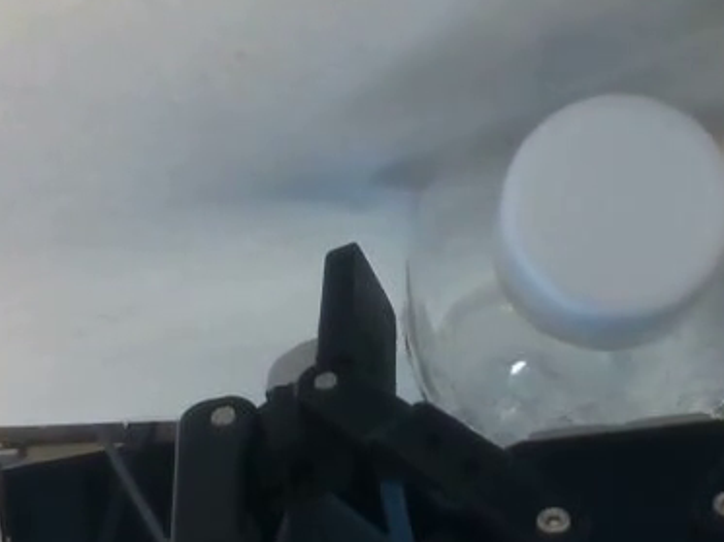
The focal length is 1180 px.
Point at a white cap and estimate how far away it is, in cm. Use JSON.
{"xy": [618, 206], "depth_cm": 15.9}
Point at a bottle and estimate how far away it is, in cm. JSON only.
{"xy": [579, 267], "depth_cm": 15.8}
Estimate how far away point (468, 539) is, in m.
0.149
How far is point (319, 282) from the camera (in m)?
0.344
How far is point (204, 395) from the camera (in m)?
0.602
